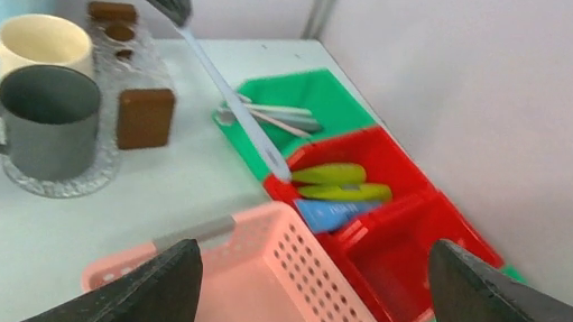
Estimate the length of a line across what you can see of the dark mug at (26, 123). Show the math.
Physical size ≈ 10.8 cm
Edge pixels: (22, 172), (33, 65)
Size in the image = √((33 - 22)² + (172 - 65)²) = 108 px
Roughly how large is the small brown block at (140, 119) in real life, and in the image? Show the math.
Physical size ≈ 5.8 cm
Edge pixels: (118, 119), (171, 119)
Size in the image = 171 - 118 = 53 px
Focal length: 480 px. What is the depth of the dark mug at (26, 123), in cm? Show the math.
Distance = focal length × physical size / size in the image = 480 × 10.8 / 108 = 48.0 cm
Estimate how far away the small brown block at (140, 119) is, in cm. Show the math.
Distance = focal length × physical size / size in the image = 480 × 5.8 / 53 = 52.5 cm
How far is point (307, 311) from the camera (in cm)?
50.1
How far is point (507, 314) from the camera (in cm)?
8.9
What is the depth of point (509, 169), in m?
0.650
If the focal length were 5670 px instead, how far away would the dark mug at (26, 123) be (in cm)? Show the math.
Distance = focal length × physical size / size in the image = 5670 × 10.8 / 108 = 567.0 cm
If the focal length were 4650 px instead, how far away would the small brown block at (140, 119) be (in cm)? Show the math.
Distance = focal length × physical size / size in the image = 4650 × 5.8 / 53 = 508.9 cm
